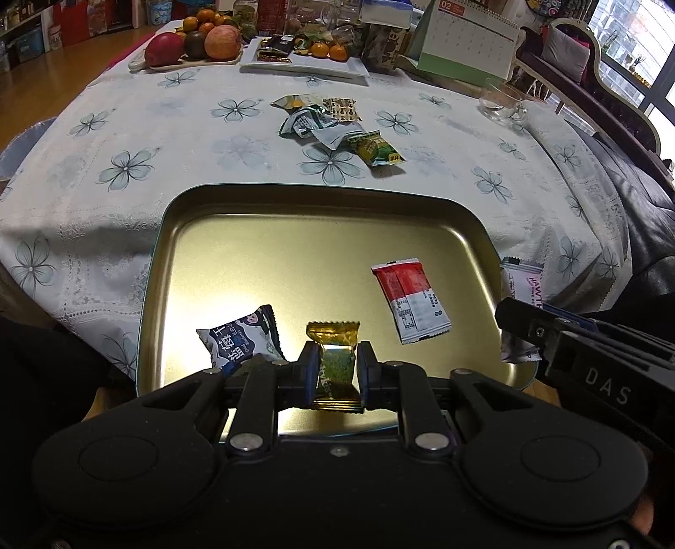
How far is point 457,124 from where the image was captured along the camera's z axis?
51.7 cm

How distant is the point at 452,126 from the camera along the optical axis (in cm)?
50.4

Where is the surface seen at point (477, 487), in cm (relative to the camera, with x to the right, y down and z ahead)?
(2.5, 3.8, 4.4)

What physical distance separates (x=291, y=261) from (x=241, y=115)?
26.7 cm

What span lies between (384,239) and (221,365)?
19.3 cm

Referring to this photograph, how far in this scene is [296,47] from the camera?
553mm

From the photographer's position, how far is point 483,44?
533mm

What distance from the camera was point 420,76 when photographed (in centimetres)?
63.6

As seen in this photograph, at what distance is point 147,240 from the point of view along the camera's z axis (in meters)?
0.276

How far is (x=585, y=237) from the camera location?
0.411 meters

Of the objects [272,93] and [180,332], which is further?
[272,93]

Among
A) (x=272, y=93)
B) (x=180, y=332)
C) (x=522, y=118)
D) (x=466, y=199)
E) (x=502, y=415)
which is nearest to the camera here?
(x=502, y=415)

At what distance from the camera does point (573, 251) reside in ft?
1.262

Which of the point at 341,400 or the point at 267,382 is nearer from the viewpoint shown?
the point at 267,382

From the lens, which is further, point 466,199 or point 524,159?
point 524,159

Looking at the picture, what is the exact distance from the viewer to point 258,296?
24.5cm

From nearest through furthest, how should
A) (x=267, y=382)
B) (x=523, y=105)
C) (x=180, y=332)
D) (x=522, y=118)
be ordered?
(x=267, y=382) < (x=180, y=332) < (x=522, y=118) < (x=523, y=105)

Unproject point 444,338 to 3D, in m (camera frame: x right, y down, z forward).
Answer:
(0.089, 0.054, 0.259)

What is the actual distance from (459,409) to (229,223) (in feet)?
0.826

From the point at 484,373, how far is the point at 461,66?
682 millimetres

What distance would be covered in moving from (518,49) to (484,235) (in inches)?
98.66

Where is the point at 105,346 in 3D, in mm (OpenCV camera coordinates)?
(-239, 72, 248)

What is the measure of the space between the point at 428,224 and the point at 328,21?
693mm
